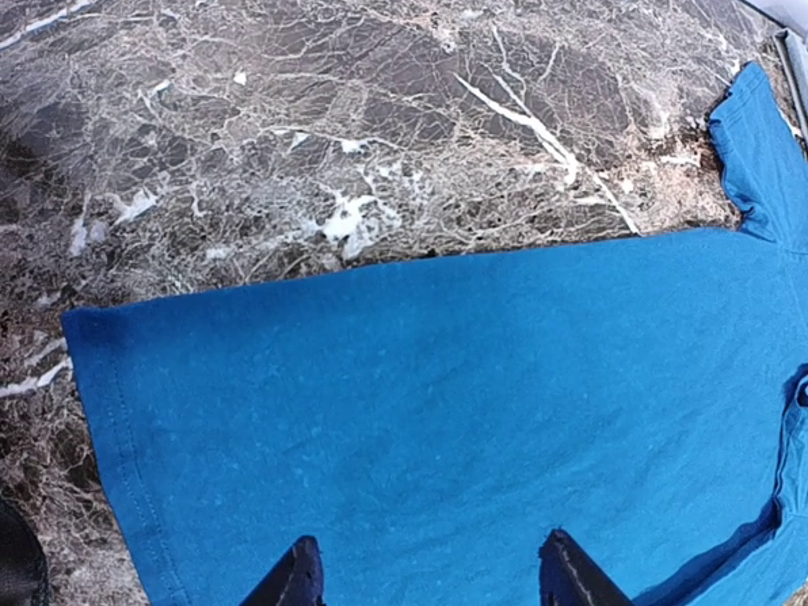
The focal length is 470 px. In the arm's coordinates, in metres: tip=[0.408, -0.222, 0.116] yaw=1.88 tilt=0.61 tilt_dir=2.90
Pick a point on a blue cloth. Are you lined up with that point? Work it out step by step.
Blue cloth: pixel (652, 396)
Going straight down, the gripper lands at: (350, 461)
Gap right in the picture ≈ 0.167 m
Gap up in the picture ≈ 0.017 m
Picture right, in the arm's axes = (cos(yaw), sin(yaw)) = (cos(1.88), sin(1.88)) = (-0.304, 0.953)
Picture up, in the arm's axes = (-sin(yaw), cos(yaw)) = (-0.953, -0.304)
Move = gap right · picture right + gap up · picture up = 0.167 · (-0.304, 0.953) + 0.017 · (-0.953, -0.304) = (-0.067, 0.154) m
New position = tip + move = (0.408, -0.222) + (-0.067, 0.154) = (0.341, -0.068) m
Distance to move = √((-0.067)² + 0.154²) = 0.168 m
Lined up (within 0.02 m)? 0.168 ≥ 0.02, so no
